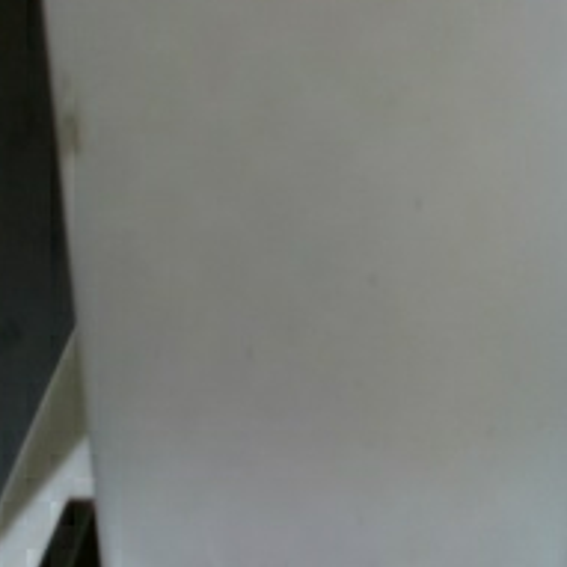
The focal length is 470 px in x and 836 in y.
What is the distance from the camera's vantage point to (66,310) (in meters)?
0.223

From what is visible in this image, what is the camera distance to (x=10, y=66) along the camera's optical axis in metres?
0.202

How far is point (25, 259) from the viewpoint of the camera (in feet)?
0.712

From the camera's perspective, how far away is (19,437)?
0.232m

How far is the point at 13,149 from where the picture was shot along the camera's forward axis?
208 mm

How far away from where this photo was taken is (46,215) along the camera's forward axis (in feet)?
0.703

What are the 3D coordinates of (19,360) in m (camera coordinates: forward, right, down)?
(0.225, -0.125, 0.021)

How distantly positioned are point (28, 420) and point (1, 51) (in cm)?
9.7

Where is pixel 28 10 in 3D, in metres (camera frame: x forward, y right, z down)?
(0.198, -0.106, -0.064)

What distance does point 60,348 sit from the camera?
0.226m

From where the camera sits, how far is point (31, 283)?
0.219 meters

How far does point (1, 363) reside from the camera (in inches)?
8.85

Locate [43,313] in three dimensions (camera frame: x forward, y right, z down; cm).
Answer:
(22.2, -11.2, 0.8)
